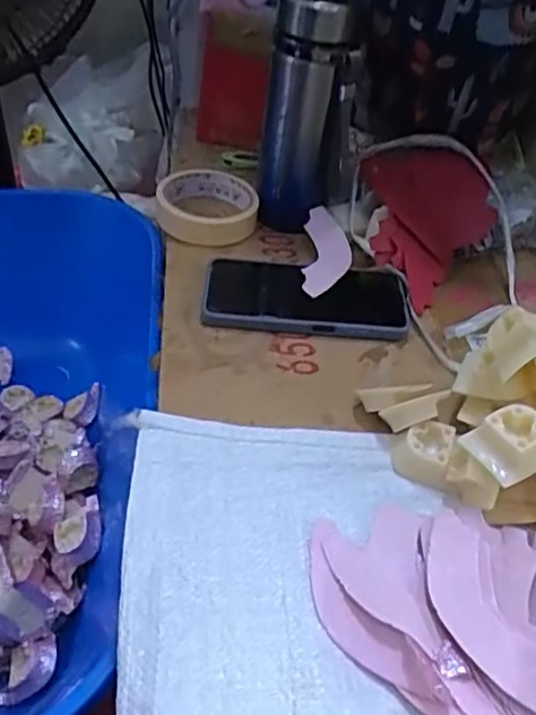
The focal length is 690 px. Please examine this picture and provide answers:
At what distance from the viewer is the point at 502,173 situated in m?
0.63

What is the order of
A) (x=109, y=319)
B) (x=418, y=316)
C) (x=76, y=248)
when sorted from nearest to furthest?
(x=418, y=316), (x=76, y=248), (x=109, y=319)

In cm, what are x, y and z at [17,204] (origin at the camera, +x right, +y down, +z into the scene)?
(-28.8, -17.6, 80.3)

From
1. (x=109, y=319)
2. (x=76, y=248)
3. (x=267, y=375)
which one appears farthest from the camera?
(x=109, y=319)

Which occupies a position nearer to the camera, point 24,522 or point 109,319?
point 24,522

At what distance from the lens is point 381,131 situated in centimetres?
65.3

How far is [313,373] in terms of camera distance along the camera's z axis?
1.661 feet

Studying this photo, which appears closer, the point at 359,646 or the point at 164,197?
the point at 359,646

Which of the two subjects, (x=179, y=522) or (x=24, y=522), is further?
(x=24, y=522)

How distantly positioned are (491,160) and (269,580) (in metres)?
0.48

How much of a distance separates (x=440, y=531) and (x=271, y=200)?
0.35 meters

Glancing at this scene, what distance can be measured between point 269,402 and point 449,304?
19.3cm

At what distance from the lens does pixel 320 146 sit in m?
0.60

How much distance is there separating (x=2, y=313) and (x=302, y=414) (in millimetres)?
715

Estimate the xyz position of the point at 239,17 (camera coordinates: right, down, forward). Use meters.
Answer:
(-0.029, -0.340, 0.692)

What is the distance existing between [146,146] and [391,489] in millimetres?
1046

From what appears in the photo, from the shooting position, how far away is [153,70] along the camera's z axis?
1364 mm

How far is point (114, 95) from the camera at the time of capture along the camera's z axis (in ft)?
4.92

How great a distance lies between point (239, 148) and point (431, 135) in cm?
21.3

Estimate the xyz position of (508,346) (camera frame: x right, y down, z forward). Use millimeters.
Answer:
(146, -6, 414)

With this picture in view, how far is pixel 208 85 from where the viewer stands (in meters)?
0.72

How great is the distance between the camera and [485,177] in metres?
0.63

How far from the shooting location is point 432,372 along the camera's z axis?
51.4 cm
